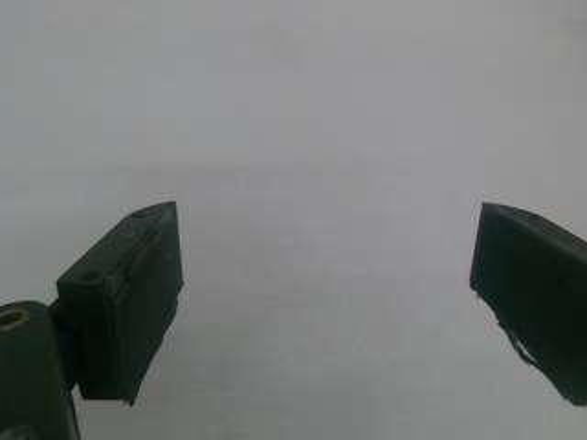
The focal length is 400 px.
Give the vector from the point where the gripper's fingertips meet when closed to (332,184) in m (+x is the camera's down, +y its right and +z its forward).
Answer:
(-0.018, 0.010, 0.067)

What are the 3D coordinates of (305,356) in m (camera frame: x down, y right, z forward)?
(0.045, 0.004, 0.132)

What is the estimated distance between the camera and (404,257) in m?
0.164

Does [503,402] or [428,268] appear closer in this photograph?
[503,402]

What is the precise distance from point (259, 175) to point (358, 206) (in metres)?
0.045

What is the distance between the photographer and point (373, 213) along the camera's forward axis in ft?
0.569

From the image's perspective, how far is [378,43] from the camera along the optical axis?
0.845ft

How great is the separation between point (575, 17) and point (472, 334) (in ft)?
1.162

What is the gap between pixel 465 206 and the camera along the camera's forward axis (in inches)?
7.40

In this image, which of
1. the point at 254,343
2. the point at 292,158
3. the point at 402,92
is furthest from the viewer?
the point at 402,92

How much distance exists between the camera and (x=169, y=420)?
0.114 m

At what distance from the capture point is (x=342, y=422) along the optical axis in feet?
0.403

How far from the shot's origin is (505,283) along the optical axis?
87mm

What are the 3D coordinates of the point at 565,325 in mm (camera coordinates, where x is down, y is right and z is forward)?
(19, 50, 73)

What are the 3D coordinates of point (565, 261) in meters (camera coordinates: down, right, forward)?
(0.008, 0.050, 0.073)

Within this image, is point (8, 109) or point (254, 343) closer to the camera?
point (254, 343)

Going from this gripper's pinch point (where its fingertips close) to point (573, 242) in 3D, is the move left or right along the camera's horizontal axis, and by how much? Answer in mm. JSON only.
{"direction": "right", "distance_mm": 45}

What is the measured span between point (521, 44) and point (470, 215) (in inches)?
7.69

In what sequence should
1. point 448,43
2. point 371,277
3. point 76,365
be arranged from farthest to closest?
point 448,43 → point 371,277 → point 76,365

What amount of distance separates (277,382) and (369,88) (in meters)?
0.168

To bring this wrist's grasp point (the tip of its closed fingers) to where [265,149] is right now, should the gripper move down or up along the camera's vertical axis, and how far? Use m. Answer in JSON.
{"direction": "up", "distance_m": 0.034}

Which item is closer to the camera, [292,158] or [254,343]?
[254,343]

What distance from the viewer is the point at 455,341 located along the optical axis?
0.147 meters

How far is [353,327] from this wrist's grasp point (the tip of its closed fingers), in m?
0.049

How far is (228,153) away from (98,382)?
0.406 feet

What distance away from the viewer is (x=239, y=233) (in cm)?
15.4

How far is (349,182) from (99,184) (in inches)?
4.12
